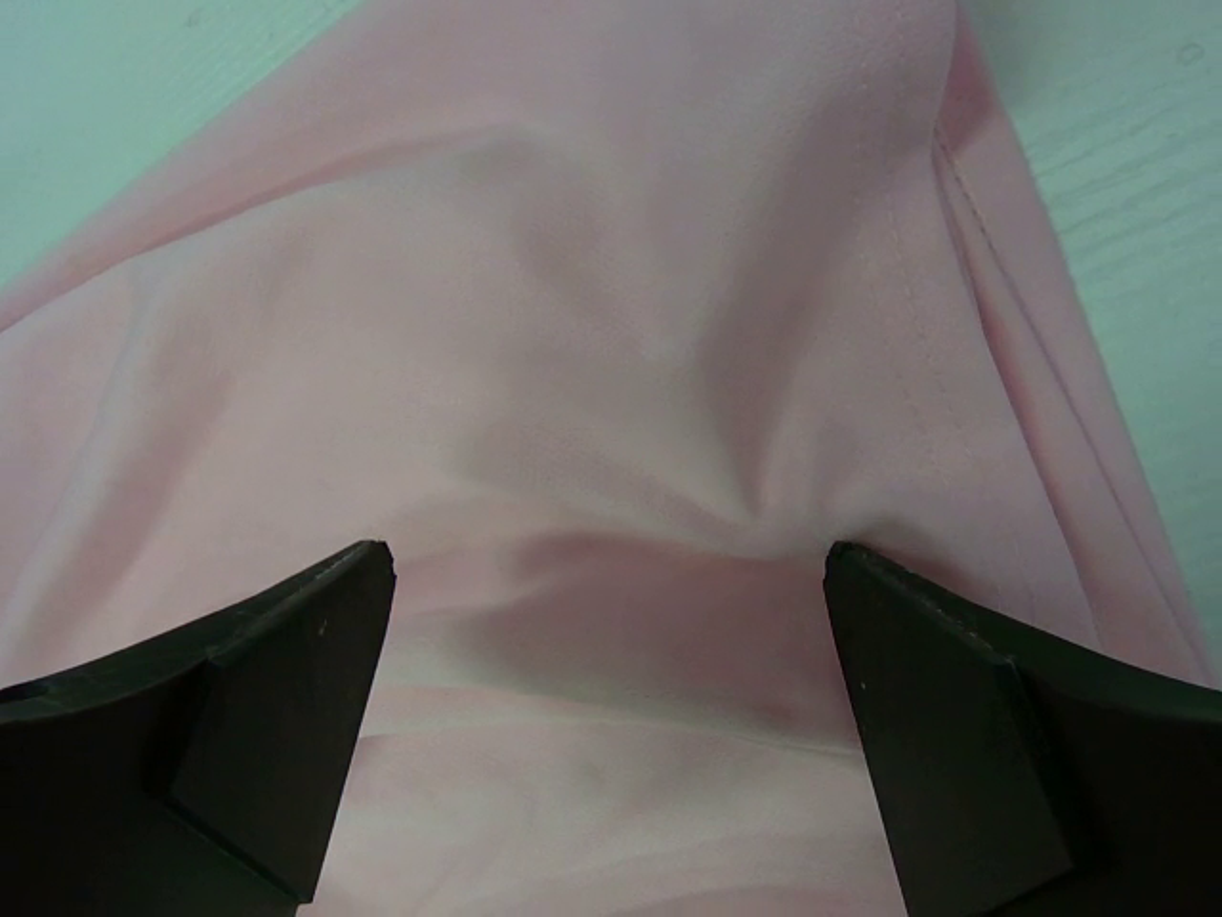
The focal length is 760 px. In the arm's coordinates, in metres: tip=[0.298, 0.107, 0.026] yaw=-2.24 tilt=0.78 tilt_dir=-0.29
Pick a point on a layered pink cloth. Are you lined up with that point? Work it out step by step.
Layered pink cloth: at (617, 304)
Where the gripper would land if lowered vertically: (633, 539)
Gap right in the picture ~ -0.001 m
Gap up in the picture ~ 0.050 m
Picture right, in the arm's axes = (cos(yaw), sin(yaw)) = (cos(-2.24), sin(-2.24)) = (-0.620, -0.784)
Picture up, in the arm's axes = (-sin(yaw), cos(yaw)) = (0.784, -0.620)
Move = gap right * picture right + gap up * picture up = -0.001 * (-0.620, -0.784) + 0.050 * (0.784, -0.620) = (0.040, -0.030) m
Target = tip + move = (0.298, 0.107) + (0.040, -0.030) = (0.338, 0.077) m
Length of the move = sqrt(0.040**2 + (-0.030)**2) = 0.050 m
Lined up (within 0.02 m)? 0.050 >= 0.02, so no
